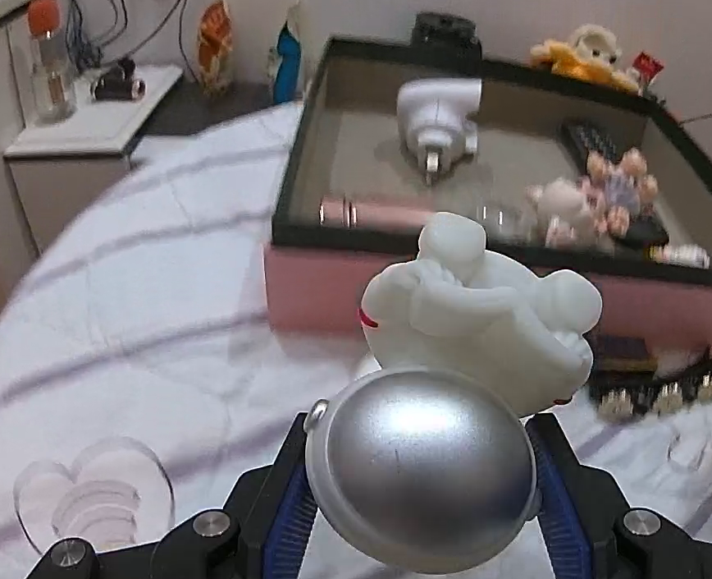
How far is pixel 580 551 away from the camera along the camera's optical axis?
0.221 feet

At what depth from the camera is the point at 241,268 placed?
0.818 feet

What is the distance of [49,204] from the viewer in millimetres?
926

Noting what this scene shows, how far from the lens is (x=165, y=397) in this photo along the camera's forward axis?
0.192m

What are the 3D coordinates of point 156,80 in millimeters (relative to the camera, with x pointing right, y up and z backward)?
(-478, 481, -1046)

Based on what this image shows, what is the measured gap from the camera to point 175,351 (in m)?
0.208

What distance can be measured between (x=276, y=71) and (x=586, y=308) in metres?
1.021

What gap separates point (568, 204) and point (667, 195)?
15.6 centimetres

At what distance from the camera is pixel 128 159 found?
0.874 m

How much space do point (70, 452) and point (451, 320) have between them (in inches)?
6.11

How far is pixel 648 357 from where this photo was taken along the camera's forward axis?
21.5 cm

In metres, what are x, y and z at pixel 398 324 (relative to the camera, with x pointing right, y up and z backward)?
(0.010, -0.008, -0.120)

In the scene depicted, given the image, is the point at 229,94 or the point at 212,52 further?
the point at 229,94

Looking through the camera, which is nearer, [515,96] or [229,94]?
[515,96]

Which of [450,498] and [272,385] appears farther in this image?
[272,385]

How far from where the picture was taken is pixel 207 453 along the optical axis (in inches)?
6.98

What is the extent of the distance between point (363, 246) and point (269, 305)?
0.167 ft

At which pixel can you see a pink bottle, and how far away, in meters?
[376,209], 0.216 meters
